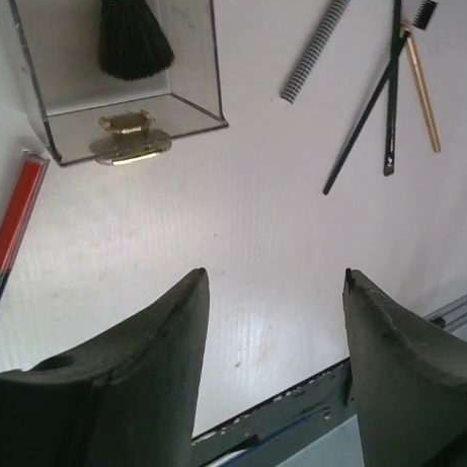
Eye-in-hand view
**Question:** Pulling the houndstooth-patterned brush handle at (304,69) toward the side edge of the photo it's farthest from: right or left?
**Answer:** Left.

**Question:** After turning the image 90 degrees counterclockwise, is the gold handle at (411,42) below or above the houndstooth-patterned brush handle at (304,69)?
**Answer:** Above.

